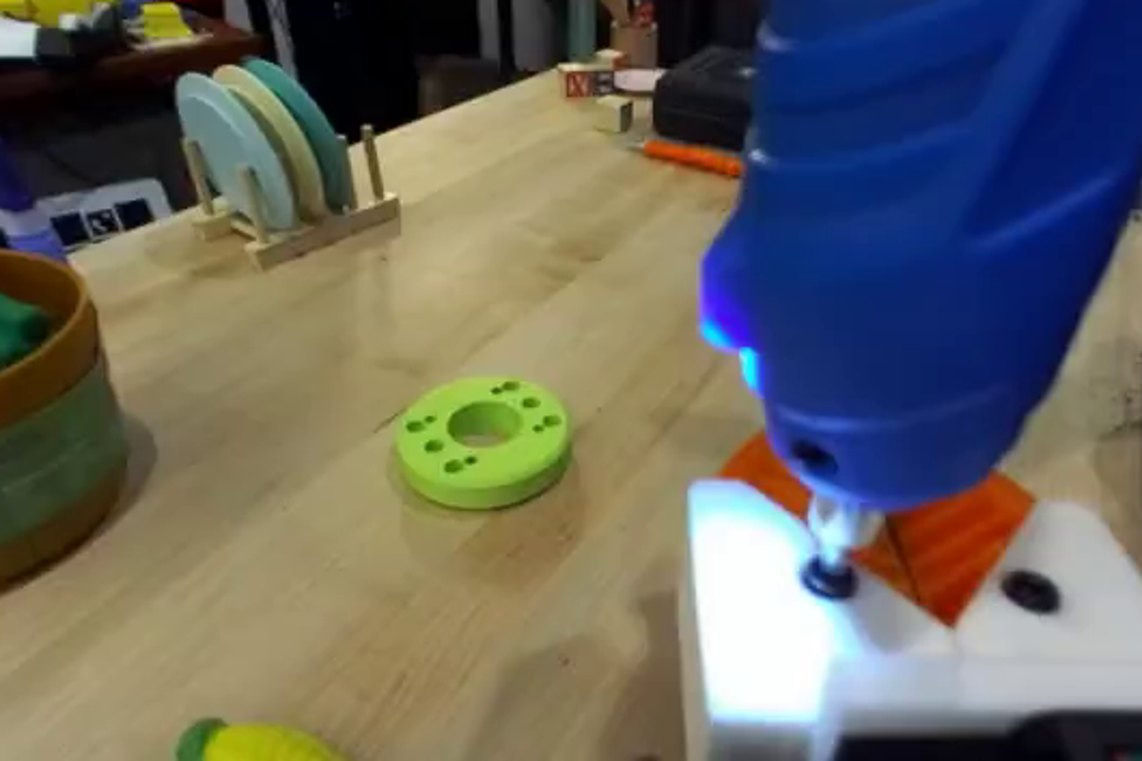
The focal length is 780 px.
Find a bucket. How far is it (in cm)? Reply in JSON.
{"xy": [24, 451], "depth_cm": 31.0}
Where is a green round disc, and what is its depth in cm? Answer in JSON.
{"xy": [485, 443], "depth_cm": 42.1}
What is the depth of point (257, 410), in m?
0.437
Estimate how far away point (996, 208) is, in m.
0.098
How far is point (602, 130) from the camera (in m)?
0.840
